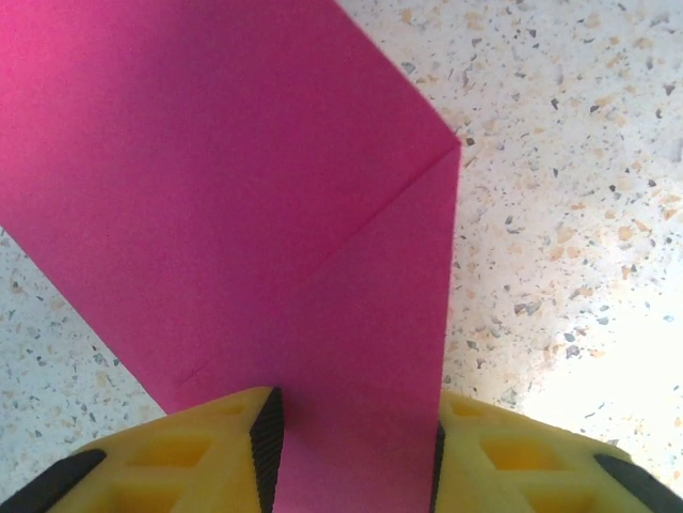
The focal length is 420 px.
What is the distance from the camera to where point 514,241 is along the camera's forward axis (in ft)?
0.340

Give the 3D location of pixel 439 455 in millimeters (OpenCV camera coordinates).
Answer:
(18, 36, 75)

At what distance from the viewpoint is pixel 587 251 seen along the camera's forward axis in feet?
0.329

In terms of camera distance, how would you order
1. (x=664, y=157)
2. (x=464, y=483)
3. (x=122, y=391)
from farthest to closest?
(x=122, y=391) > (x=664, y=157) > (x=464, y=483)

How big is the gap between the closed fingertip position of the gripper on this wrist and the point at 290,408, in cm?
1.7

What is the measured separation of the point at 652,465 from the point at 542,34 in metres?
0.107

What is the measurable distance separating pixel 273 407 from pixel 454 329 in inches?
1.93

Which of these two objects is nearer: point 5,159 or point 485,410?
point 485,410

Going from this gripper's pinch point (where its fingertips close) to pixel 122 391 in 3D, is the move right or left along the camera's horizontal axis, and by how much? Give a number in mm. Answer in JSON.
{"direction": "left", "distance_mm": 67}

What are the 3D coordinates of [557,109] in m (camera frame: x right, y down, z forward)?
(0.053, -0.036, 0.102)

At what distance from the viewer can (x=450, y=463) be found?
67 millimetres

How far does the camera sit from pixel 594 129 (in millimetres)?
100

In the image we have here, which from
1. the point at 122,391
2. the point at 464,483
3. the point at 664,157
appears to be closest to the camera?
the point at 464,483

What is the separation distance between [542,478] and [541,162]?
0.243ft

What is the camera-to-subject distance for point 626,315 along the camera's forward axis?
9.8cm

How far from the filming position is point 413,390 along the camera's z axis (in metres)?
0.089

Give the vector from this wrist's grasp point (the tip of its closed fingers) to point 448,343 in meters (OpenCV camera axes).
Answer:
(0.026, -0.012, 0.013)

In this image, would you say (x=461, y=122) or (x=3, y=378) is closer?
(x=461, y=122)

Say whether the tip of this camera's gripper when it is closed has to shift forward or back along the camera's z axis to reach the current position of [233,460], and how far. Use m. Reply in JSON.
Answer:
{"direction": "back", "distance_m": 0.032}

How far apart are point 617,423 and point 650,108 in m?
0.076

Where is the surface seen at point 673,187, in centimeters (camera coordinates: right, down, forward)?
(7.8, -1.6, 9.7)

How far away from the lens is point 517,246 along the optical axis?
10.3cm

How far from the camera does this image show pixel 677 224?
97 millimetres

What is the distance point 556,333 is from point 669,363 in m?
0.026

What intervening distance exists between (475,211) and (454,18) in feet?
0.165

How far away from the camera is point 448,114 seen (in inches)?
4.21

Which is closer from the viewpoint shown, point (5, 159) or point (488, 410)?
point (488, 410)
